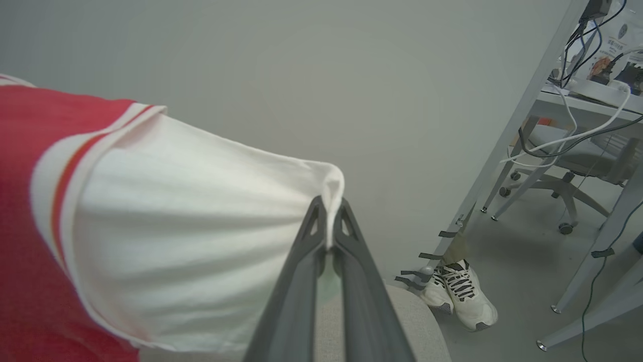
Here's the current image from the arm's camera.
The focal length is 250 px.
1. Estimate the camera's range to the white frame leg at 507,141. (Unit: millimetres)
488
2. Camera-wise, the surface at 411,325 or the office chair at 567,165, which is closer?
surface at 411,325
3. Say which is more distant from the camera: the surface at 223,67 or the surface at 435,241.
surface at 435,241
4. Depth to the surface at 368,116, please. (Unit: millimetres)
488
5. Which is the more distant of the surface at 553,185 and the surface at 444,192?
surface at 553,185
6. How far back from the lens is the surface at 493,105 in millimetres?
452
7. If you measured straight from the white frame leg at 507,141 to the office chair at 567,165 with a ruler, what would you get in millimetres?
1291
